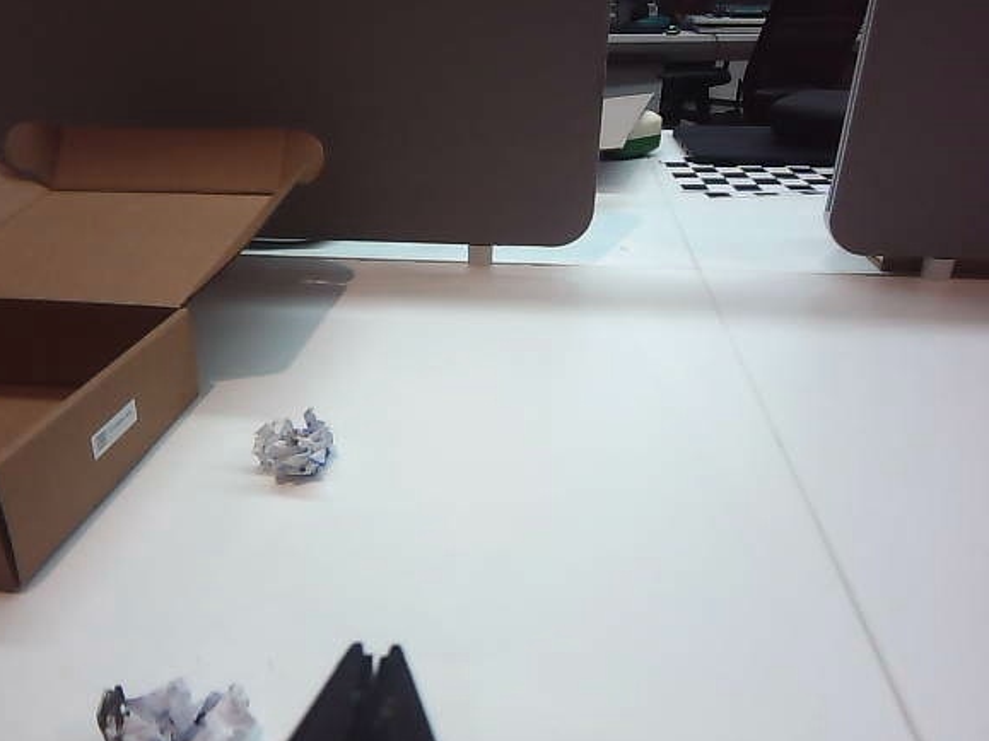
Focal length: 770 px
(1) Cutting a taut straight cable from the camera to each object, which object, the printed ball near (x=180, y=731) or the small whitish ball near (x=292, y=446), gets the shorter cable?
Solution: The printed ball
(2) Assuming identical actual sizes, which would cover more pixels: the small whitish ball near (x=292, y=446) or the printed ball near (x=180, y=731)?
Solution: The printed ball
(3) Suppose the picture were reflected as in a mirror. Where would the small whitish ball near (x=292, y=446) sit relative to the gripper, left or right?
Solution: Right
